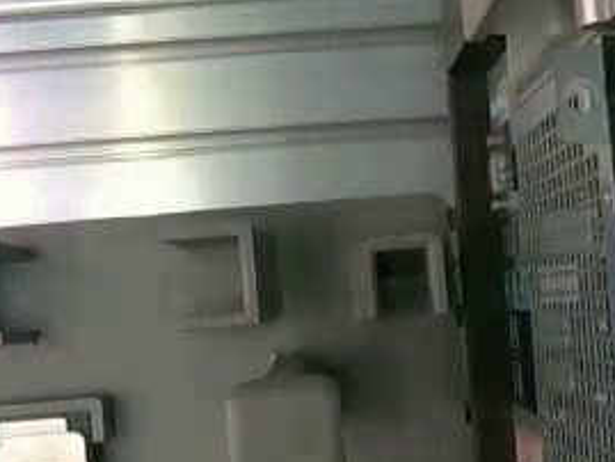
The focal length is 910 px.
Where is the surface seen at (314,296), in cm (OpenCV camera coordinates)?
(0.3, 2.7, 36.7)

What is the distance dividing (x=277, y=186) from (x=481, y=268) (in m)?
0.089

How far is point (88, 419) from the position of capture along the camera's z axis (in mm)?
352

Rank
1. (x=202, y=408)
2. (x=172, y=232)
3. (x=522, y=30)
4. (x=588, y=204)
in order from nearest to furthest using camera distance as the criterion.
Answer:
(x=588, y=204) < (x=522, y=30) < (x=172, y=232) < (x=202, y=408)

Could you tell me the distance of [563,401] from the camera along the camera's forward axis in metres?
0.281

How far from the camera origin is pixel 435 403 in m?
0.364

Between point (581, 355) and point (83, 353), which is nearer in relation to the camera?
point (581, 355)

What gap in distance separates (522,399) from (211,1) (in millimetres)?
205

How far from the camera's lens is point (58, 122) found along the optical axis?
37.8 cm

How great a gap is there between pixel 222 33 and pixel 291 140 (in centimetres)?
5.3

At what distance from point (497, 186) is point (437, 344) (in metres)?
0.069

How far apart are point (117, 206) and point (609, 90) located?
216 millimetres

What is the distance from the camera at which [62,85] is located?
1.244ft

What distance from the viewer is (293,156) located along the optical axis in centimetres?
37.5

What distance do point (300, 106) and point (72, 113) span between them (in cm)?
9.4

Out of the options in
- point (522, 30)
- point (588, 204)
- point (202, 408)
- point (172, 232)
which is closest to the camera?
point (588, 204)

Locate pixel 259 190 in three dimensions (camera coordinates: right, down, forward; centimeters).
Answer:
(-1.9, -1.6, 37.4)

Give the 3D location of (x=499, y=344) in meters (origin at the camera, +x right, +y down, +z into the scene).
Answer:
(0.076, 0.045, 0.353)

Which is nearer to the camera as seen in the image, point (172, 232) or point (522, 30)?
point (522, 30)

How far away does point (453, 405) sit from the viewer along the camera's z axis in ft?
1.194

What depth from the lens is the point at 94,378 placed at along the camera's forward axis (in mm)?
364

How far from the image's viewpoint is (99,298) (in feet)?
1.202

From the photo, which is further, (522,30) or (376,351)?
(376,351)
